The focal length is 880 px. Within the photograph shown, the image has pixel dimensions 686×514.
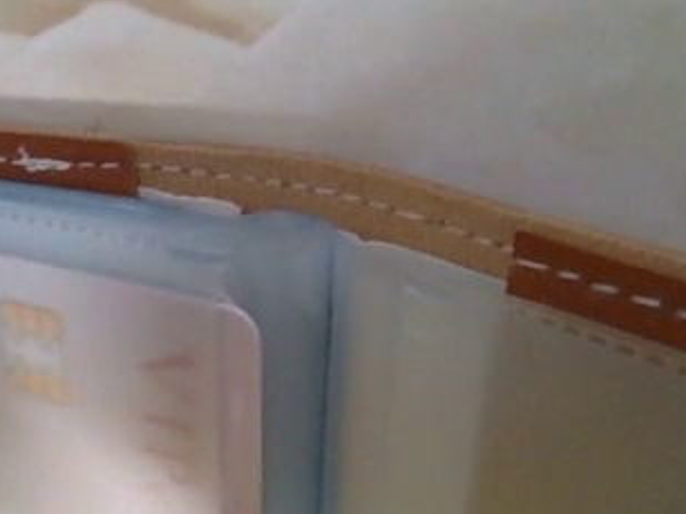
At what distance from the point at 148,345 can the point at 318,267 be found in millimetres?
19

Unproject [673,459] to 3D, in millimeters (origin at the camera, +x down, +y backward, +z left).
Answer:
(15, -69, -25)

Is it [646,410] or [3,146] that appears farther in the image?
[3,146]

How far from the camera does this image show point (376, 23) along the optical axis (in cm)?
8.2

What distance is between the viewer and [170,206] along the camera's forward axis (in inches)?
3.52

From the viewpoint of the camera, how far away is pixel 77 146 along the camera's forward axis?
0.093m

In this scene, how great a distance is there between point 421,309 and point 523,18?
26mm

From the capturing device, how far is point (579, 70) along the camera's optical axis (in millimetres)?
78

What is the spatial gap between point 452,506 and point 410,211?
27 mm

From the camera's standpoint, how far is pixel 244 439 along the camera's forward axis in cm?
8.3

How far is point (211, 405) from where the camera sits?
83 millimetres

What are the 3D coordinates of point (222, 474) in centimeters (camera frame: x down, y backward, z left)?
(2.2, -8.5, 1.2)

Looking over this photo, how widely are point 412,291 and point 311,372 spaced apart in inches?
0.51

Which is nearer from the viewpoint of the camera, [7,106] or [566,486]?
[566,486]

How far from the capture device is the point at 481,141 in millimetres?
82

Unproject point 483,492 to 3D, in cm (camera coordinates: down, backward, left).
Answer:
(2.1, -7.8, -1.2)

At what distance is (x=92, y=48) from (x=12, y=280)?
0.026 metres

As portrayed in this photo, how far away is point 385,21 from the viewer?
3.21 inches

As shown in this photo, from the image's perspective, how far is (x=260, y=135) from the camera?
0.292 feet
